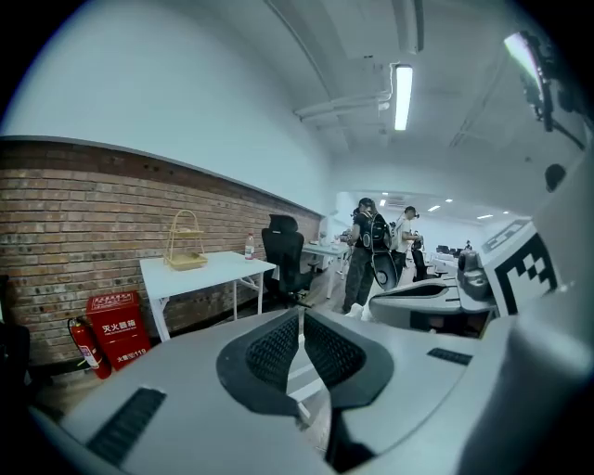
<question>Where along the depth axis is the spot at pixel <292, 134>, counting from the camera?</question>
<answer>1.71 metres</answer>
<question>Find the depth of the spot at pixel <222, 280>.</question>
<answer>0.66 metres</answer>
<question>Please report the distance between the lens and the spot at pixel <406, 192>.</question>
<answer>2.44 metres</answer>
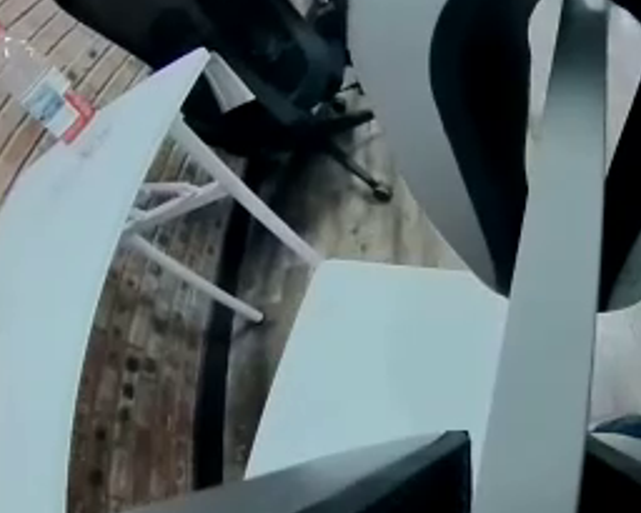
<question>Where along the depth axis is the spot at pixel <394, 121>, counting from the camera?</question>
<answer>0.09 metres</answer>
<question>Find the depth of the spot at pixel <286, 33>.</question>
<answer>0.92 metres</answer>
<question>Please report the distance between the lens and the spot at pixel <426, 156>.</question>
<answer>0.09 metres</answer>
